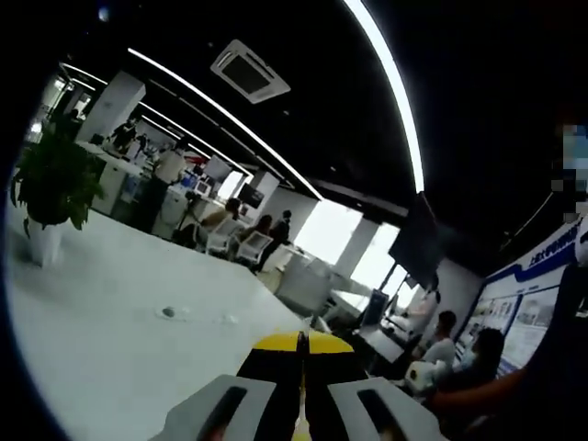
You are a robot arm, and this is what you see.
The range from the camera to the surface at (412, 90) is 1.3 metres.
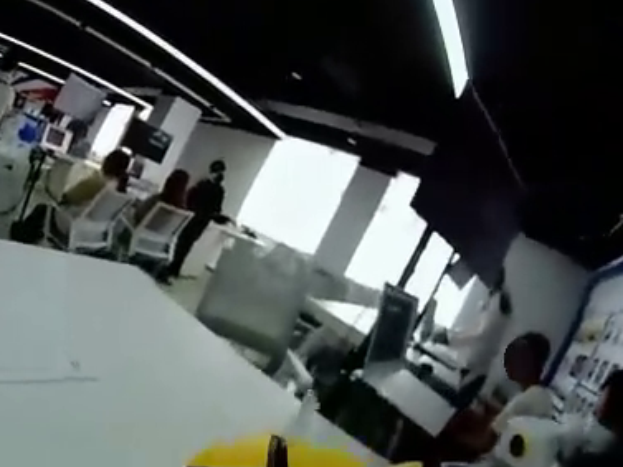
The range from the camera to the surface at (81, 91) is 2.5 metres.
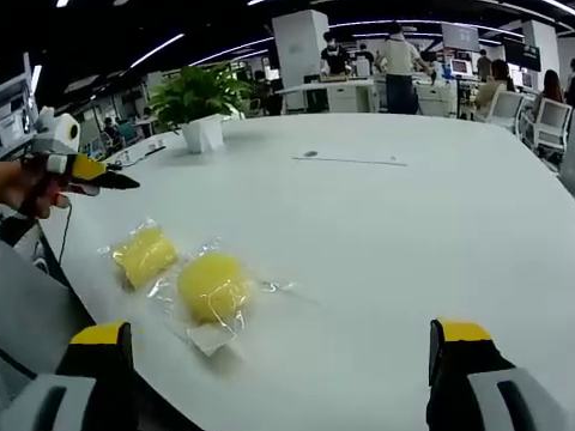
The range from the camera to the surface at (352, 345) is 0.2 metres.
